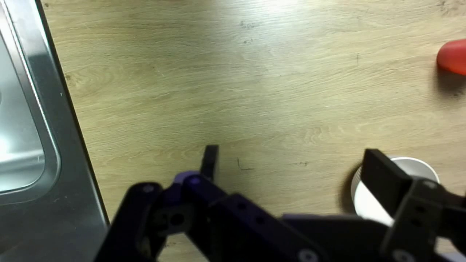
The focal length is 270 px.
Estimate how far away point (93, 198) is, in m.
0.53
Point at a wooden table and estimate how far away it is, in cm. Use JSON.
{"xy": [255, 91], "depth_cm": 47.5}
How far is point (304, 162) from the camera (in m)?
0.51
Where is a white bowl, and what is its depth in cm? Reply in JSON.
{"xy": [371, 205], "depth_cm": 51.4}
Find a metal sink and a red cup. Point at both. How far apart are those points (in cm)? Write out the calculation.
Metal sink: at (22, 120), depth ≈ 48.5 cm
Red cup: at (454, 58), depth ≈ 41.8 cm
Offset across the image ≈ 73.6 cm
Depth offset = 48.5 - 41.8 = 6.7 cm
Straight-line distance = √(offset across the image² + depth offset²) = √(73.6² + 6.7²) = 73.9 cm
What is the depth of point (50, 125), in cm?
48.9
